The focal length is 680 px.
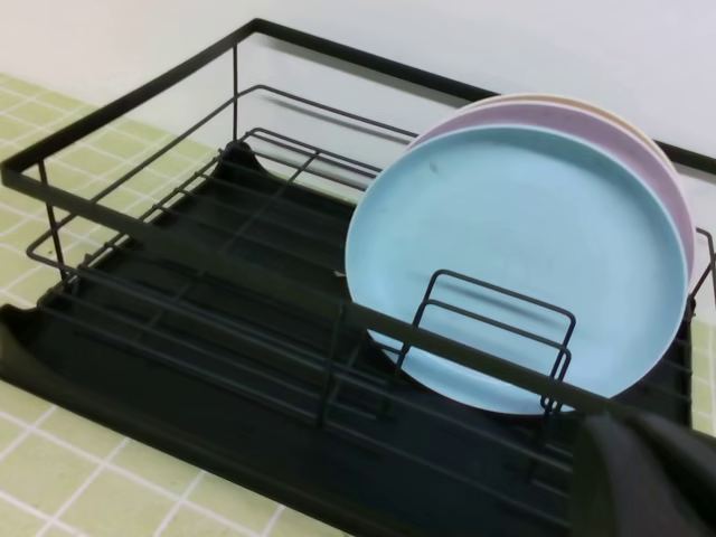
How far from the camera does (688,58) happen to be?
46.8 cm

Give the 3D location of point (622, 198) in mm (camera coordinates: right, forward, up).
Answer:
(150, 371, 49)

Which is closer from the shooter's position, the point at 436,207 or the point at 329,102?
the point at 436,207

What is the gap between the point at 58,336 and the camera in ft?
1.40

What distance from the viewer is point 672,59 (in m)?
0.47

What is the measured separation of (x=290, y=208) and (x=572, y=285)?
0.26m

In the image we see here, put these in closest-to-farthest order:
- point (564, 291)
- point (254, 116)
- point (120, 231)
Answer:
point (120, 231) → point (564, 291) → point (254, 116)

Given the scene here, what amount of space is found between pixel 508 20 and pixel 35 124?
434mm

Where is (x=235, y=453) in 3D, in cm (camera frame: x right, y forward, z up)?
(-6.2, 38.1, -9.2)

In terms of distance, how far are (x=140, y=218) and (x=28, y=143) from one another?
0.18 metres

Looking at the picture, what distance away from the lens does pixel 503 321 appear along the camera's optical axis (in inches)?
16.83

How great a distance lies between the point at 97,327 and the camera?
17.20 inches

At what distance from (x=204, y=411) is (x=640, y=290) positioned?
26.0cm

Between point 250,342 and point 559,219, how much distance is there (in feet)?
0.68

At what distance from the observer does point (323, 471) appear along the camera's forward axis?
1.251 ft

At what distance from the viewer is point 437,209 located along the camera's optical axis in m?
0.41

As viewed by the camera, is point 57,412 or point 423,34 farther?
point 423,34

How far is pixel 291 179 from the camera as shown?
60.5 centimetres

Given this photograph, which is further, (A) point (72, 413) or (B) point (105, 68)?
(B) point (105, 68)

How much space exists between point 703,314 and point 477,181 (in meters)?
0.29

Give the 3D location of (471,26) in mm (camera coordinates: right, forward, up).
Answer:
(92, 506, 194)

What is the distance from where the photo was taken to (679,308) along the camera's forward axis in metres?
0.37

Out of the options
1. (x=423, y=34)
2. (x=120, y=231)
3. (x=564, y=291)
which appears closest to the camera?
(x=120, y=231)
